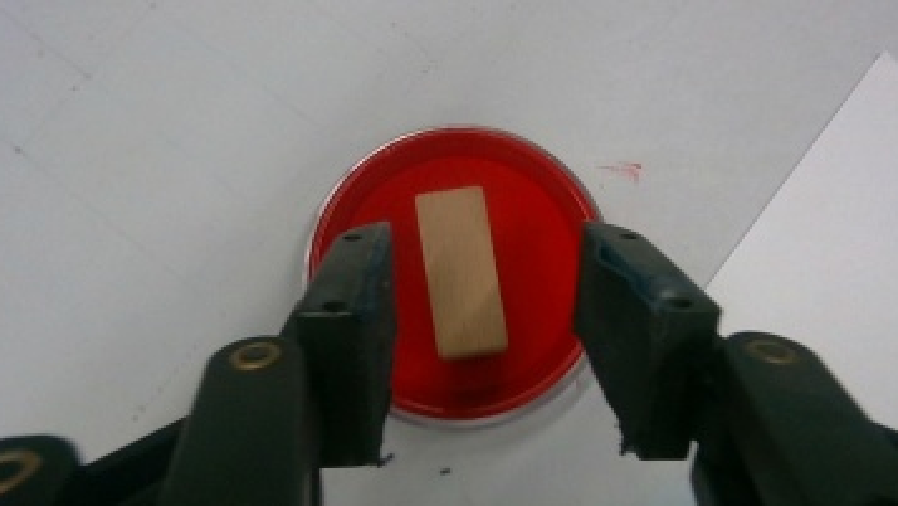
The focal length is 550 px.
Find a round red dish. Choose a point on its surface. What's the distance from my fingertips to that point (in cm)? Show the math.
Where the fingertips would meet: pixel (482, 278), depth ≈ 10.8 cm
Round red dish: pixel (449, 157), depth ≈ 14.5 cm
Ahead = object depth − fingertip depth = 14.5 − 10.8 = 3.7 cm
Right of the fingertips ≈ -0.7 cm
Down from the fingertips ≈ -3.4 cm
Total distance = √(ahead² + right² + down²) = √(3.7² + (-0.7)² + (-3.4)²) = 5.1 cm
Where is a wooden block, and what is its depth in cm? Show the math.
Position in the image: (451, 210)
Opposite edges: (449, 192), (474, 356)
Size in pixels = √((474 − 449)² + (356 − 192)²) = 166 px
Actual size ≈ 3.6 cm
Distance = focal length × actual size / size in pixels = 550 × 3.6 / 166 = 11.9 cm
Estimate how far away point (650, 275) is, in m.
0.085
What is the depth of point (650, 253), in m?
0.093
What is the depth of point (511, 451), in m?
0.146
